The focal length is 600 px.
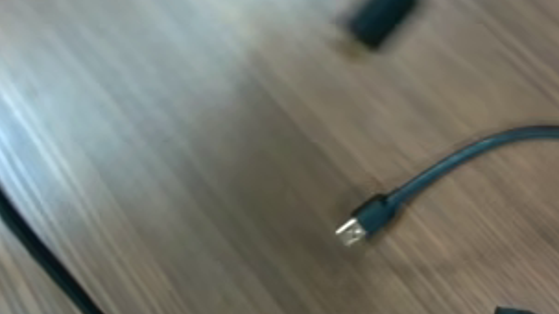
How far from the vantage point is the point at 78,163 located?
387 mm

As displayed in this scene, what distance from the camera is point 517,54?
1.030ft

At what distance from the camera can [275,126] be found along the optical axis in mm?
349

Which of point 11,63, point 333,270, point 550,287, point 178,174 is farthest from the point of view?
point 11,63

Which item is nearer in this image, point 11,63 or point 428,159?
point 428,159

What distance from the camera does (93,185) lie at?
15.12 inches

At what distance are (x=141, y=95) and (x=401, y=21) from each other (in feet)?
0.537

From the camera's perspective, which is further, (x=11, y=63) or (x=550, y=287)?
(x=11, y=63)

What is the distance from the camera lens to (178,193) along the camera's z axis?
36.6 centimetres

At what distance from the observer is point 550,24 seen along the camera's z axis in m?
0.310

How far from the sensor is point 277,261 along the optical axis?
0.349 m

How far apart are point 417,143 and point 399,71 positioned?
0.131ft

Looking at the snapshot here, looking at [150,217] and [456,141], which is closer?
[456,141]

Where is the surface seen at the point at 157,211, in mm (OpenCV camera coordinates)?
(-76, 34, 371)

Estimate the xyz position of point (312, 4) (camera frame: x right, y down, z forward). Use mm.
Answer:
(18, -87, 343)

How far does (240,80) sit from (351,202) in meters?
0.095

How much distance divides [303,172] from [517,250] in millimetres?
115

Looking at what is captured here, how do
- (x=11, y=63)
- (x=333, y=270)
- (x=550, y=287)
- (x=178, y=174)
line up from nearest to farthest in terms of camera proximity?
(x=550, y=287) < (x=333, y=270) < (x=178, y=174) < (x=11, y=63)

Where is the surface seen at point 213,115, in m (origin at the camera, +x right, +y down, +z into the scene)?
(-0.041, -0.025, 0.360)

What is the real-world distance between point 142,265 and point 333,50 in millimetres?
175

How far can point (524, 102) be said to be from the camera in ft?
1.028

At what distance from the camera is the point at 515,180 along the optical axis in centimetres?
31.5

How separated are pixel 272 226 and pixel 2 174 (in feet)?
0.656
